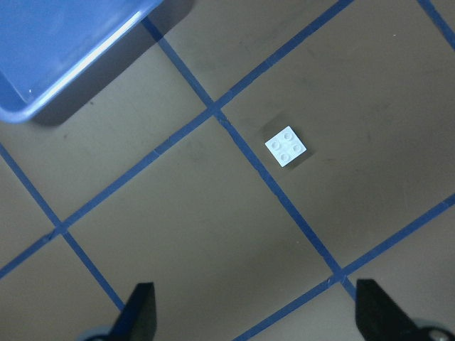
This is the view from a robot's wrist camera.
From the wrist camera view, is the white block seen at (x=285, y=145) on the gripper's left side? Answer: nope
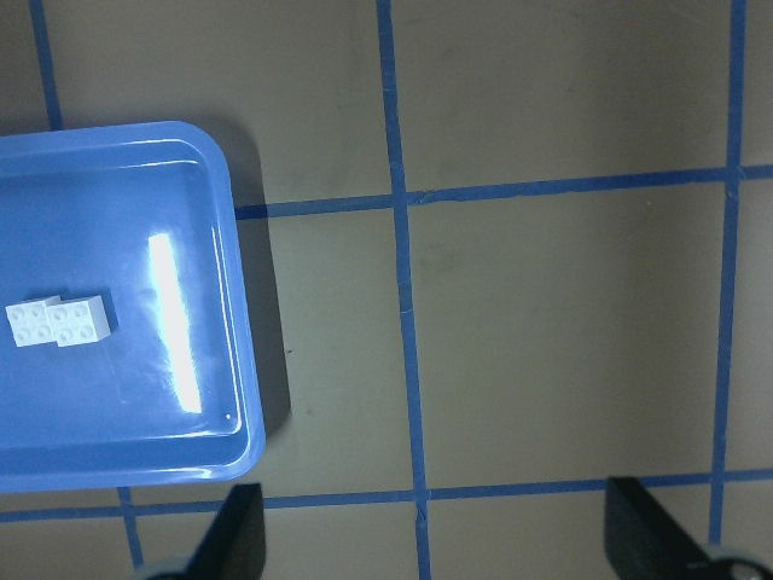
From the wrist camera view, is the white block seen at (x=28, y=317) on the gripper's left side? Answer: yep
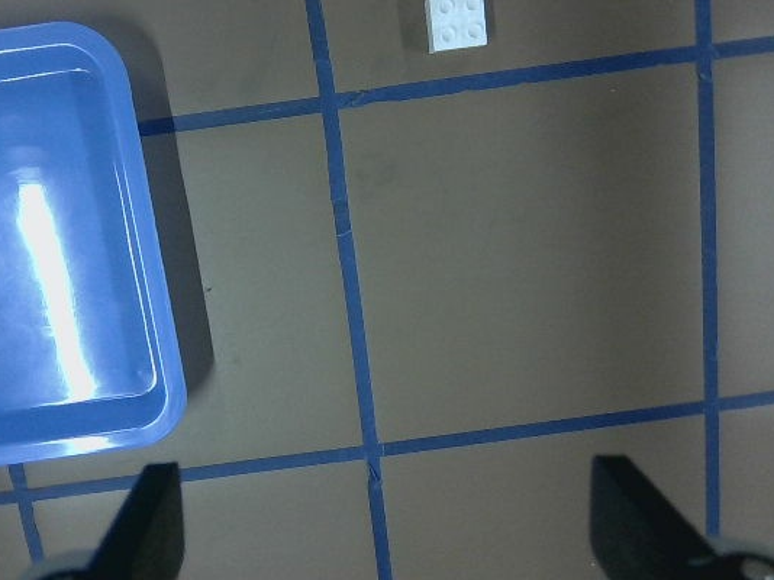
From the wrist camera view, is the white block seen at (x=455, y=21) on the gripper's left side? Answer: nope
